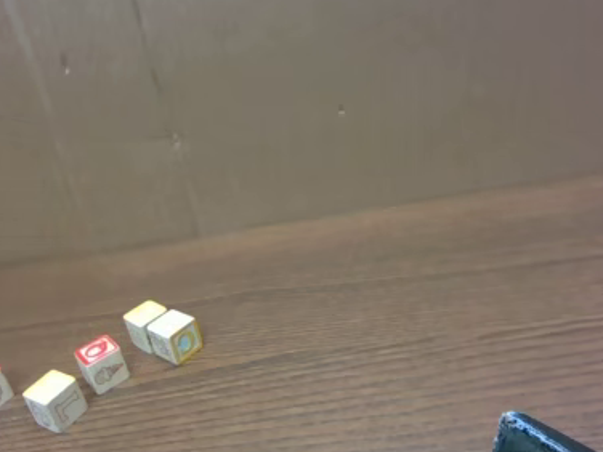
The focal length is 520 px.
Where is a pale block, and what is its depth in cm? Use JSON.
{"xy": [55, 398], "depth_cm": 37.9}
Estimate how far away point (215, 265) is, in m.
0.58
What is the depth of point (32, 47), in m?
0.58
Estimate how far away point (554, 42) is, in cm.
51.4
